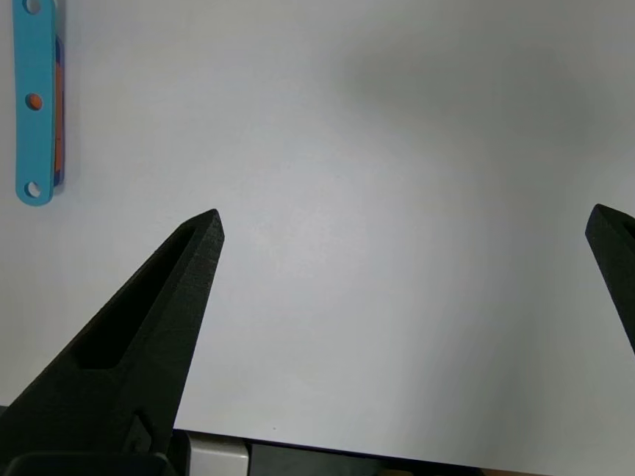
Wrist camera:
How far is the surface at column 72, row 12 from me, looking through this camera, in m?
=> 0.278 meters.
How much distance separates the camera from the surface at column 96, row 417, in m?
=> 0.073 meters.
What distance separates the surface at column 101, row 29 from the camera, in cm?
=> 27.9 centimeters.
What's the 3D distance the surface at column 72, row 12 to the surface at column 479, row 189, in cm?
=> 24.9 centimeters.
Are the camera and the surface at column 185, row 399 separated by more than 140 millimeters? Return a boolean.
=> True
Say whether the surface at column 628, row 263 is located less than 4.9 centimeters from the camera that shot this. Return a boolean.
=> False
